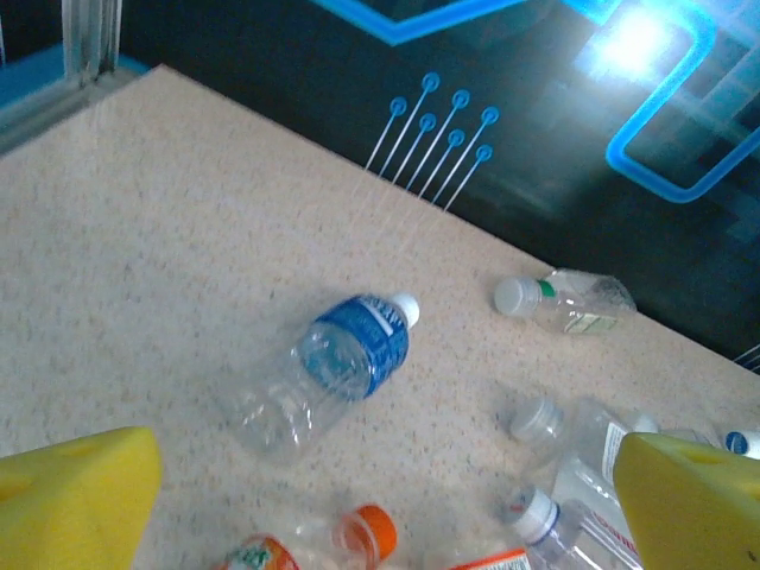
**Question:** Where is the orange-capped bottle at (362, 537) vertically in the frame compared to the blue-labelled bottle at (350, 356), up or down?
**Answer:** Down

**Question:** From the gripper, is the blue-labelled bottle at (350, 356) toward the left or right edge of the image?
**Answer:** Left

**Question:** would sliding the gripper to the right take it further from the orange-capped bottle at (362, 537)? Write 1 for yes and 0 for no.
**Answer:** 1

